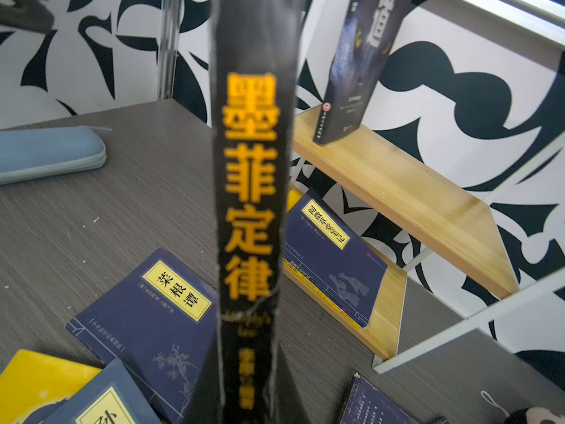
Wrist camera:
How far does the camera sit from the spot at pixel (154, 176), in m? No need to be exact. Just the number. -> 0.43
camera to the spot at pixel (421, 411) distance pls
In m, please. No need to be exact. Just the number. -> 0.36
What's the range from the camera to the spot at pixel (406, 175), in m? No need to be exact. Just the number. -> 0.35
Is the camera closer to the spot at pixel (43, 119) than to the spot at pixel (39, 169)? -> no
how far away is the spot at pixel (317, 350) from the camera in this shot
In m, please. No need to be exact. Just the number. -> 0.35
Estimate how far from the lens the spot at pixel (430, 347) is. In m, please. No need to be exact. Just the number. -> 0.31
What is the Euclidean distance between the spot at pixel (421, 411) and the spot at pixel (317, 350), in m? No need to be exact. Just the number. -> 0.17
